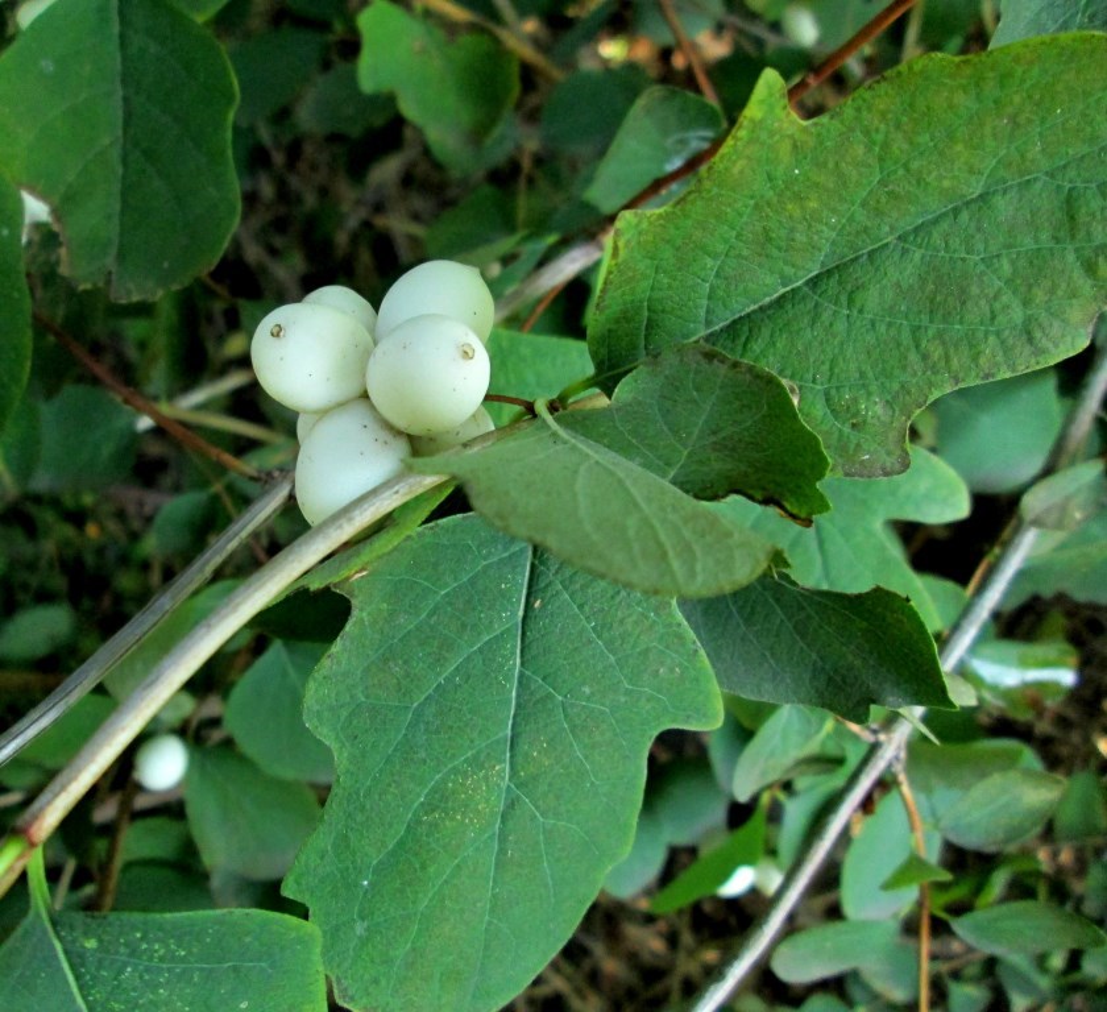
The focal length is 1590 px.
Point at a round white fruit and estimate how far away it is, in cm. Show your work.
Location: (347, 459)
Opposite edges: (299, 506), (384, 419)
Size in the image = √((384 − 299)² + (506 − 419)²) = 122 px
True size ≈ 1.1 cm
Distance = focal length × true size ÷ size in the image = 1590 × 1.1 ÷ 122 = 14.3 cm
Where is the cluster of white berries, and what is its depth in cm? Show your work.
Location: (377, 378)
Opposite edges: (298, 457), (485, 286)
Size in the image = √((485 − 298)² + (457 − 286)²) = 253 px
True size ≈ 2.3 cm
Distance = focal length × true size ÷ size in the image = 1590 × 2.3 ÷ 253 = 14.5 cm
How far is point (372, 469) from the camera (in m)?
0.14
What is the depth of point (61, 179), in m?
0.18
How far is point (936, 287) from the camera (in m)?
0.14
